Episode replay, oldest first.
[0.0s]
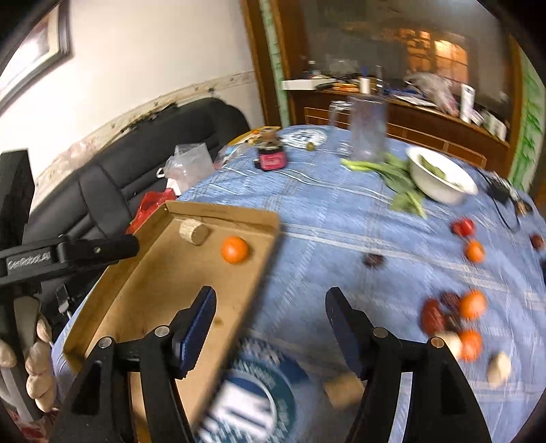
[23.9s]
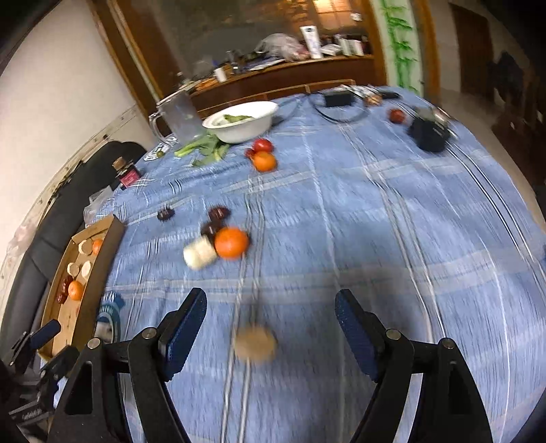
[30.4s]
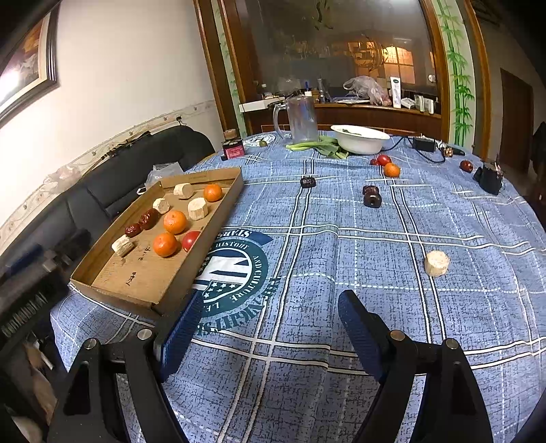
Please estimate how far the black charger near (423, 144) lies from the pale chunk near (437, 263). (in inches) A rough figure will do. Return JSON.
{"estimate_in": 19}
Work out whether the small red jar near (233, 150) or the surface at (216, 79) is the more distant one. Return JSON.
{"estimate": "surface at (216, 79)"}
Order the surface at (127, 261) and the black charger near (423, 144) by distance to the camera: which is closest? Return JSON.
{"estimate": "surface at (127, 261)"}
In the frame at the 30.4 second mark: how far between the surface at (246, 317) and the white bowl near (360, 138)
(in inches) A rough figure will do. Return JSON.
{"estimate_in": 17}
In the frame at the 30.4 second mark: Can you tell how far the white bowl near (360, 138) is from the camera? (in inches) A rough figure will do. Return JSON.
{"estimate_in": 16}
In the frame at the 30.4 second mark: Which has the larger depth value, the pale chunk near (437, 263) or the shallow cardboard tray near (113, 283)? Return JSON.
{"estimate": "shallow cardboard tray"}
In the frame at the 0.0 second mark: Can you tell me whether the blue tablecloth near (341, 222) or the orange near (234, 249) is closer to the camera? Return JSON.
{"estimate": "orange"}
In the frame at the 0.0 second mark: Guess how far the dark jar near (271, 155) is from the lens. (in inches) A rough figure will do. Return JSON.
{"estimate_in": 15}
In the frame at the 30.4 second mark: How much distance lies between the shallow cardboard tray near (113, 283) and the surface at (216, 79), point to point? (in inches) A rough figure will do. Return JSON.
{"estimate_in": 62}
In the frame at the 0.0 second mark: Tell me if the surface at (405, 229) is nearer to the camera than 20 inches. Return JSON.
{"estimate": true}
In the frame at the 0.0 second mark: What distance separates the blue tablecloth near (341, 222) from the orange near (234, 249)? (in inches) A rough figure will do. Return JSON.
{"estimate_in": 6}
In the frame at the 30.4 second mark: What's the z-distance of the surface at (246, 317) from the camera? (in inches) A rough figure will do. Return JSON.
{"estimate_in": 7}
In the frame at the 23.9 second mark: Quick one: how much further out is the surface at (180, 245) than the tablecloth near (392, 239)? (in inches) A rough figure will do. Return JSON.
{"estimate_in": 3}
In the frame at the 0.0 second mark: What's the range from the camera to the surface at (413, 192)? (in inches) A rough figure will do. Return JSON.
{"estimate_in": 12}
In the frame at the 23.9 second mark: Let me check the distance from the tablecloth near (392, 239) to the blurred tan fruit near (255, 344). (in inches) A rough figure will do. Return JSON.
{"estimate_in": 6}
